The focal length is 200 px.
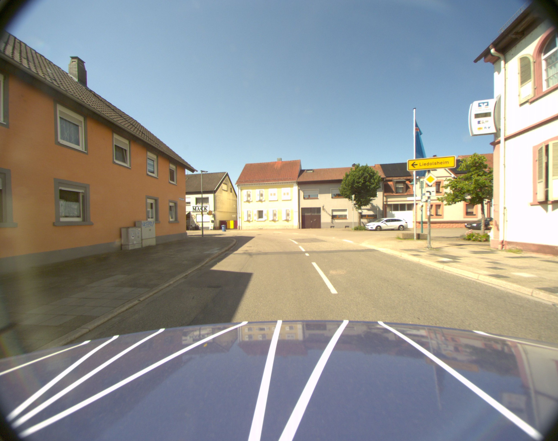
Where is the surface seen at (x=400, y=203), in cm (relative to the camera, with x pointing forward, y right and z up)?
(2683, 1643, 260)

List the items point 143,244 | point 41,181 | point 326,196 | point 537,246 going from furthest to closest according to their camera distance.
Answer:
point 326,196
point 143,244
point 537,246
point 41,181

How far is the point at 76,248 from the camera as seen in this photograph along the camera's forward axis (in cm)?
746

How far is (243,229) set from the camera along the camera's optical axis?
31.3 meters

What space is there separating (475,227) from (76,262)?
33364 mm

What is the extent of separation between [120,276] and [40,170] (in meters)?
4.54

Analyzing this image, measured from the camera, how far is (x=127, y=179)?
32.9 ft

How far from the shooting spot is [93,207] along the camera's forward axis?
8.20 meters

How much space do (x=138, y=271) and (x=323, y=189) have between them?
25.7 m

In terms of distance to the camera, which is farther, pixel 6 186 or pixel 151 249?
pixel 151 249

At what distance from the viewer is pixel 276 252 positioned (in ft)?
34.1

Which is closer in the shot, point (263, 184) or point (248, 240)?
point (248, 240)

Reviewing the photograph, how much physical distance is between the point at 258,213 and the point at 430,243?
23041 millimetres

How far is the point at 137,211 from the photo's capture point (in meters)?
10.8

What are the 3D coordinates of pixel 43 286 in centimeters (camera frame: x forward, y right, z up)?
(485, -585, -157)

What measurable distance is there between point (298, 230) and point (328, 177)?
932 cm

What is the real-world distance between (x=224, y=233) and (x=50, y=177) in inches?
760

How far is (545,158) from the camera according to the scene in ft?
21.1

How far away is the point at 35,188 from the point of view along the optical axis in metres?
6.21

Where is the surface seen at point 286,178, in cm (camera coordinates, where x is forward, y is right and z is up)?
(3112, 96, 702)

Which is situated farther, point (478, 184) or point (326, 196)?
point (326, 196)

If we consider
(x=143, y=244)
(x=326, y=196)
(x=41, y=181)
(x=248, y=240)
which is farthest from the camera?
(x=326, y=196)

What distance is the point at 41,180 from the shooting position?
6.36 m
